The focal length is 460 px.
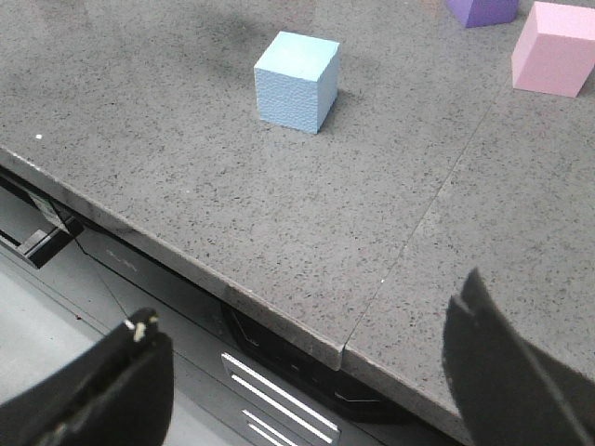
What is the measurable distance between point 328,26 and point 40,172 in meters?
0.352

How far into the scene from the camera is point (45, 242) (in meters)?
0.631

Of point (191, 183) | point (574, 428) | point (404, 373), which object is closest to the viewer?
point (574, 428)

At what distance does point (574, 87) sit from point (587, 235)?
0.176 meters

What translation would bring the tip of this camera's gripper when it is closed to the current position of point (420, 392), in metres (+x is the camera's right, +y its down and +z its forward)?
(0.075, 0.079, 0.167)

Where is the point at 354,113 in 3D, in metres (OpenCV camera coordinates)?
(0.059, -0.096, 0.447)

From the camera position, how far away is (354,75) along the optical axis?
0.486m

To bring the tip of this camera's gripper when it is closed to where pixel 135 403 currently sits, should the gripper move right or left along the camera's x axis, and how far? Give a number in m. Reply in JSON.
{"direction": "left", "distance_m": 0.036}

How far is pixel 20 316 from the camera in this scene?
1.235 metres

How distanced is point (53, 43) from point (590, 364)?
0.595 metres

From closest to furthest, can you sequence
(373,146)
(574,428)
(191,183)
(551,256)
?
1. (574,428)
2. (551,256)
3. (191,183)
4. (373,146)

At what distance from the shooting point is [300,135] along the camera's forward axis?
429 mm

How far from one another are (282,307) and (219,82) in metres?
0.268

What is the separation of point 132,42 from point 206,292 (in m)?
0.305

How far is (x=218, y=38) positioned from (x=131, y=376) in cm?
50.0

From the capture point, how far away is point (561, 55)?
0.430 m

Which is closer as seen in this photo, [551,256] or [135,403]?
[135,403]

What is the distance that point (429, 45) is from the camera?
520 millimetres

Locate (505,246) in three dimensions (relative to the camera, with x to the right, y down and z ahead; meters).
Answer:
(0.159, 0.026, 0.349)

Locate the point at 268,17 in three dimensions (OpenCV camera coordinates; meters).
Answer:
(-0.032, -0.237, 0.560)

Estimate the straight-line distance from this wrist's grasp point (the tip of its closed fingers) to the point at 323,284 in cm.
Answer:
21.5

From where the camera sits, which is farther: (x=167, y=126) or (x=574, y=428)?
(x=167, y=126)

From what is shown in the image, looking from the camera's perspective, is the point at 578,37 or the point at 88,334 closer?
the point at 578,37

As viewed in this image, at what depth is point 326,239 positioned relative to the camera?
355 mm

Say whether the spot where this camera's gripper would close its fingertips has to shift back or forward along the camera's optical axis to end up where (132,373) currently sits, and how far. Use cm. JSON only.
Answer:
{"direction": "back", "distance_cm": 2.3}

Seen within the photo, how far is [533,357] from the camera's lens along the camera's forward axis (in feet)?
0.276

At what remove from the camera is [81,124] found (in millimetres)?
442
